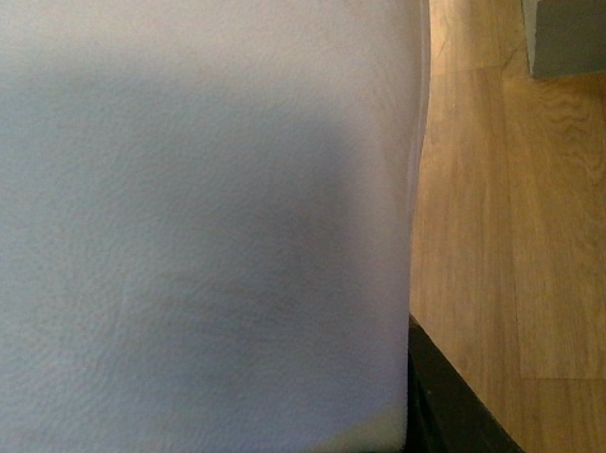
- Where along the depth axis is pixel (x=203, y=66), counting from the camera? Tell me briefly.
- Measured from the camera, pixel (x=203, y=66) is 7 cm away.
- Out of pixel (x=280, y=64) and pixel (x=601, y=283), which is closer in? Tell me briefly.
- Pixel (x=280, y=64) and pixel (x=601, y=283) differ in depth, and the closer of them is pixel (x=280, y=64).
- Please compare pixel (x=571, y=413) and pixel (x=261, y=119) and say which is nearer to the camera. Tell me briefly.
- Weighing pixel (x=571, y=413) against pixel (x=261, y=119) for camera distance, the nearer is pixel (x=261, y=119).
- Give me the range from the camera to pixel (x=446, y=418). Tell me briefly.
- Pixel (x=446, y=418) has a depth from the camera of 7 cm.
